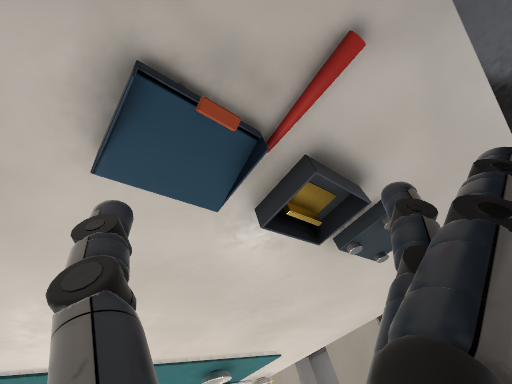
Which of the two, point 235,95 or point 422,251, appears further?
point 235,95

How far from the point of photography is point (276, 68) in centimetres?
25.8

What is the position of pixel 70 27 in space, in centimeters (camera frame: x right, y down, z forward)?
(-14.7, -13.0, 19.8)

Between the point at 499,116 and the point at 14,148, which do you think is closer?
the point at 14,148

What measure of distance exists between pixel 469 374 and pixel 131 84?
0.237 meters

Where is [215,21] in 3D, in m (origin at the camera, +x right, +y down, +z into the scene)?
(-0.035, -0.149, 0.218)

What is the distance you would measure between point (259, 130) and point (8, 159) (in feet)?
0.867

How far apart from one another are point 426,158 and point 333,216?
180 millimetres

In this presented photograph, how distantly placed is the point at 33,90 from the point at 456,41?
43.9 centimetres

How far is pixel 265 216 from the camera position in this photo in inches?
14.59

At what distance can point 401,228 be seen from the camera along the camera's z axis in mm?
100

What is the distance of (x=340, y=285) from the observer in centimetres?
71.5

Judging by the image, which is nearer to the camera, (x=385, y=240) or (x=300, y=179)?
(x=300, y=179)

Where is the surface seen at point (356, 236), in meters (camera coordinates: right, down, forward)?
(0.193, 0.086, 0.482)

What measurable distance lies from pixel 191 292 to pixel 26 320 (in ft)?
0.957

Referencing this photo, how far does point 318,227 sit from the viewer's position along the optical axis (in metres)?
0.459

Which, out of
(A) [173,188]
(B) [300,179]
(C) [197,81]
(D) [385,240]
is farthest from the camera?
(D) [385,240]

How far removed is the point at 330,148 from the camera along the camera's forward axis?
1.152 feet

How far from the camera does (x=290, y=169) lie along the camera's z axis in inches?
14.17

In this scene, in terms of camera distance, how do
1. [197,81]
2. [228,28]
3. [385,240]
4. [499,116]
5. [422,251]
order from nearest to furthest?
[422,251] → [228,28] → [197,81] → [499,116] → [385,240]

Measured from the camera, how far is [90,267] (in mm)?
87

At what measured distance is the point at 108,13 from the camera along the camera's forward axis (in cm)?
19.8

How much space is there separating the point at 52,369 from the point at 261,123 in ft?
0.896
